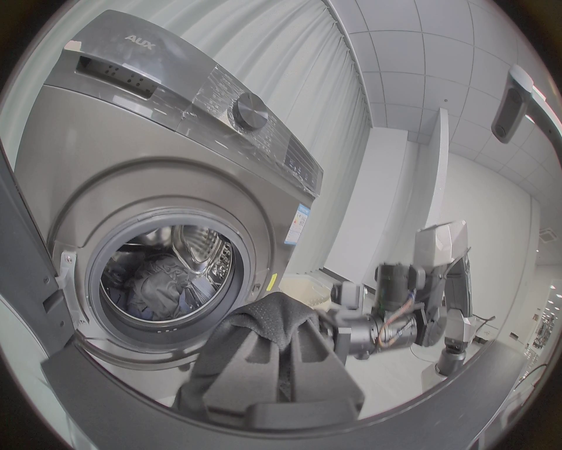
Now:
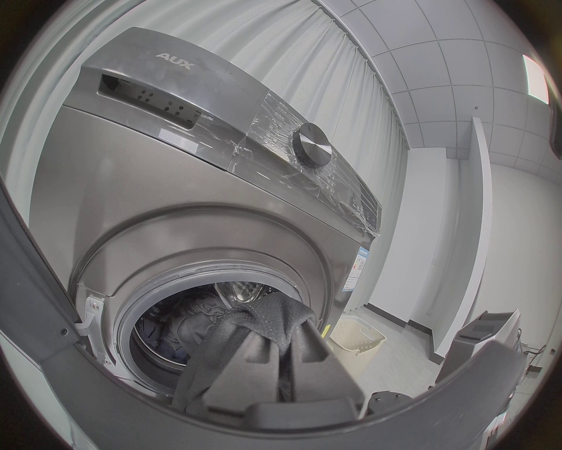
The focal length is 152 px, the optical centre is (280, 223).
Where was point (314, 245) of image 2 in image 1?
[253, 197]
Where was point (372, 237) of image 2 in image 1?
[312, 197]
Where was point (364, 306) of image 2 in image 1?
[320, 270]
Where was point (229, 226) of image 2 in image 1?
[178, 177]
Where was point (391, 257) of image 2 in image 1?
[344, 226]
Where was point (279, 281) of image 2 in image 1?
[223, 227]
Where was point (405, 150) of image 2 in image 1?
[367, 127]
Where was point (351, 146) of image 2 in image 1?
[310, 117]
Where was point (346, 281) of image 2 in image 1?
[287, 234]
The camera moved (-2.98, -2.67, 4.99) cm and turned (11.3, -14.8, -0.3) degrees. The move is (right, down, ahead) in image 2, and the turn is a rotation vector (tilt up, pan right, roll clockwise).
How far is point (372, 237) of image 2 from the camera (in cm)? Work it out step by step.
Same point in image 1: (312, 197)
Lens distortion: too large to triangulate
Depth by eye ≈ 34.1 cm
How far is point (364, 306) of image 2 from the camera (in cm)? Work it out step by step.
Same point in image 1: (320, 270)
Lens distortion: too large to triangulate
Depth by eye ≈ 203.6 cm
